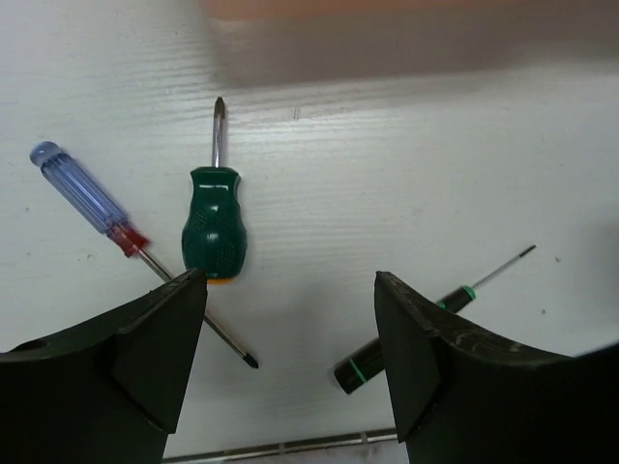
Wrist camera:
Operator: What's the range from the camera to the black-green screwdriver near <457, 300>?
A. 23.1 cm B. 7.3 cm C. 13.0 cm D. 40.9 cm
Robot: A
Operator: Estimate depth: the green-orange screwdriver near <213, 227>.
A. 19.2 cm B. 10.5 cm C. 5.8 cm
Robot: A
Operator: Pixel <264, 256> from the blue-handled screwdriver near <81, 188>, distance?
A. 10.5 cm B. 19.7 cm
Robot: A
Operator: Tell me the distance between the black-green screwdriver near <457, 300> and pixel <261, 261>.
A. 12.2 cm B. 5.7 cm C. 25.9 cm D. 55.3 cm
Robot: A
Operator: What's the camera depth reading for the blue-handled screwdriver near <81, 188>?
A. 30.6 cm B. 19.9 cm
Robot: B
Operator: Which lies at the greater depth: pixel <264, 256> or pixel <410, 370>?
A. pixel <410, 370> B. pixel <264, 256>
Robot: B
